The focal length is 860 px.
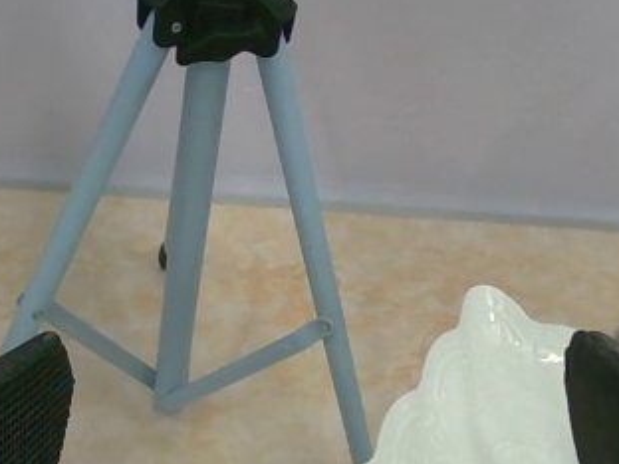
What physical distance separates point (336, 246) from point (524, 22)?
0.229 metres

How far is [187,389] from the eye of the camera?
1.645ft

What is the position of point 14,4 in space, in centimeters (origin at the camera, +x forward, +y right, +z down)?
(60.1, -20.6, -15.9)

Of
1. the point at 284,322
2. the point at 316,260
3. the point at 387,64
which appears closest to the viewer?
the point at 316,260

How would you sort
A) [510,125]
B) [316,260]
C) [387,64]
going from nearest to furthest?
1. [316,260]
2. [387,64]
3. [510,125]

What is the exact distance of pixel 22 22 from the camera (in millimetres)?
611

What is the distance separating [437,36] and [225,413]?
1.073ft

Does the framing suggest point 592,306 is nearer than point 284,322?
No

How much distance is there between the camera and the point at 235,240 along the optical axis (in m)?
0.681

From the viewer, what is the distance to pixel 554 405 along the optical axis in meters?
0.264

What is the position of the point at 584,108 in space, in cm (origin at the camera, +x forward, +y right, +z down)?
(72.1, 23.2, -10.4)

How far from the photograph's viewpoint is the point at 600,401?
13.0 centimetres

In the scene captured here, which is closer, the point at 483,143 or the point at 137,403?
the point at 137,403

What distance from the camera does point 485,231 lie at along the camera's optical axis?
748mm

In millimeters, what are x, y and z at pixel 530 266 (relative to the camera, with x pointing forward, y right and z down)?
(724, 187, 30)

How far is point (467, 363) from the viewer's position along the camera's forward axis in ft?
0.866

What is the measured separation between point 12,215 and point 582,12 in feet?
1.524

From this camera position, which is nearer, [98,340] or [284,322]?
[98,340]

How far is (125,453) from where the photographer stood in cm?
52.1

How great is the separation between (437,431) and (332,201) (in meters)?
0.515

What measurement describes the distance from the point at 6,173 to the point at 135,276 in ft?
0.495

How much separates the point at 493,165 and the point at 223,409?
0.339m

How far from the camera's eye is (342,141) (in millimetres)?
717
